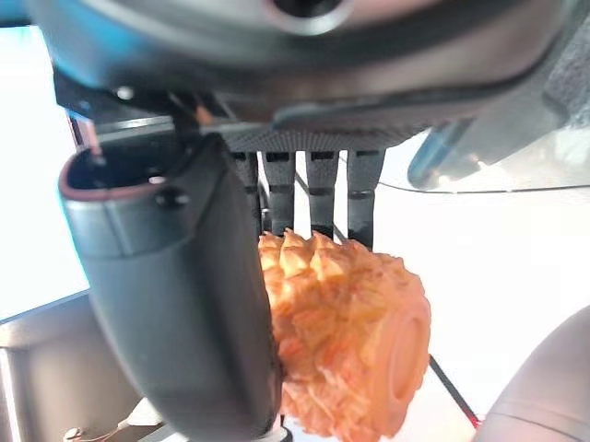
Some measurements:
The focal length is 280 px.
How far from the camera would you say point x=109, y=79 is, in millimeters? 43 millimeters
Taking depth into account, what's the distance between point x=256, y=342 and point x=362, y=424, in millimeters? 56 millimeters
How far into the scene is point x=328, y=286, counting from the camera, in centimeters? 11.8 centimeters
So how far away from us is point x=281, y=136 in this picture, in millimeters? 76 millimeters
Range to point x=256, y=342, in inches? 2.7 inches
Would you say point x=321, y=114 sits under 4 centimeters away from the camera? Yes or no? no
